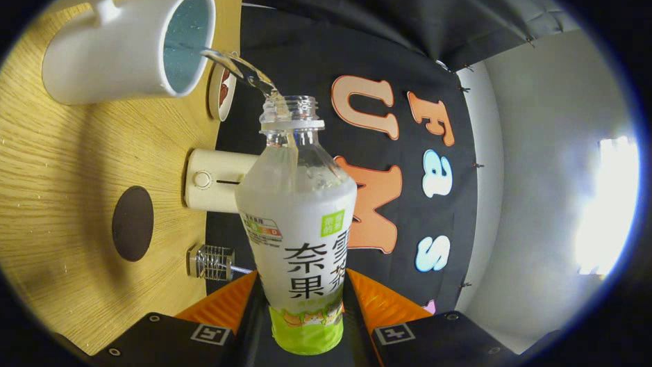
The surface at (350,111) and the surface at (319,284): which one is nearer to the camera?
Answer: That would be the surface at (319,284).
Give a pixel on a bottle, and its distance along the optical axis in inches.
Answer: (299,224), 3.3 inches
